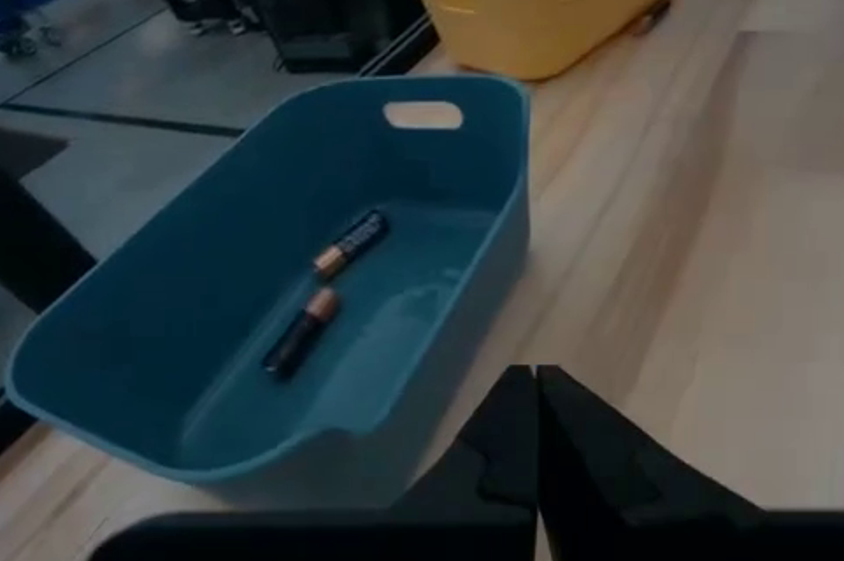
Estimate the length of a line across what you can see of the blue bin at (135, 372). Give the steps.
True span ≈ 14.9 cm
Edges: (177, 197), (469, 357)
Span in pixels = √((469 − 177)² + (357 − 197)²) = 333 px
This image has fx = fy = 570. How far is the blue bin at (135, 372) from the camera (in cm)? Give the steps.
Depth = focal length × true span ÷ span in pixels = 570 × 14.9 ÷ 333 = 25.5 cm
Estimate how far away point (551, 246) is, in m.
0.29
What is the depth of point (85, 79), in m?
3.56
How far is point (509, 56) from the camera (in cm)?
39.8
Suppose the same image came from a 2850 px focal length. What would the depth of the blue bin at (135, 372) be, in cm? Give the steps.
Depth = focal length × true span ÷ span in pixels = 2850 × 14.9 ÷ 333 = 127.5 cm
